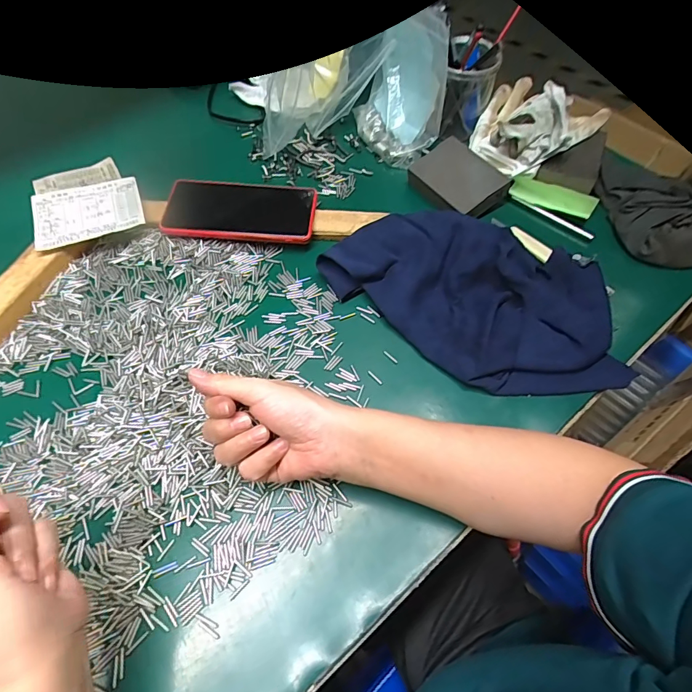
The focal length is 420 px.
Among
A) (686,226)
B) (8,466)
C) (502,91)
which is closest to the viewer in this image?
(8,466)

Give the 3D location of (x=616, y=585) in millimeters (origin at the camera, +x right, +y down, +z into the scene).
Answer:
(148, 131, 233)

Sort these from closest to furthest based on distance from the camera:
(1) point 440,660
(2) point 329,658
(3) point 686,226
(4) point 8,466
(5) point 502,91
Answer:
(2) point 329,658 < (4) point 8,466 < (1) point 440,660 < (3) point 686,226 < (5) point 502,91

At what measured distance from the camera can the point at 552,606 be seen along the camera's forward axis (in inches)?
18.80

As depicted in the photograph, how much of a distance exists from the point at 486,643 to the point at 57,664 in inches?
14.96

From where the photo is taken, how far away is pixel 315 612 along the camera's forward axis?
30.2 cm

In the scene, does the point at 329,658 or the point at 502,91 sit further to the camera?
the point at 502,91

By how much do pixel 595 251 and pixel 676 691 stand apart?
1.335 feet

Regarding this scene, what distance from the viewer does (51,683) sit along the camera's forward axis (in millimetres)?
212

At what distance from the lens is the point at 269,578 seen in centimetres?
31.3

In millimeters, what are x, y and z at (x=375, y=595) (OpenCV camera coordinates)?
(21, 180, 305)

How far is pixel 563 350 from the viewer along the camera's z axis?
386 mm

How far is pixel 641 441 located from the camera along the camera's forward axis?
0.532 m

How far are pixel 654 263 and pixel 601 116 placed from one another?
22.0 cm

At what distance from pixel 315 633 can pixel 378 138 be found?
0.537 m

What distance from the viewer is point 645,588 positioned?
0.702 ft

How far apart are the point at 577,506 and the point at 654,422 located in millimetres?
358

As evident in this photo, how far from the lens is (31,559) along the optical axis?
0.232m

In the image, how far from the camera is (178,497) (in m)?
0.339

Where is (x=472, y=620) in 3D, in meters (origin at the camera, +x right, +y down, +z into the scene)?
(0.131, 0.284, 0.439)

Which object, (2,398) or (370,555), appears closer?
(370,555)

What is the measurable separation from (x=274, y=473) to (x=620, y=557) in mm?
223

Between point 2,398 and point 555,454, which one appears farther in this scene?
point 2,398
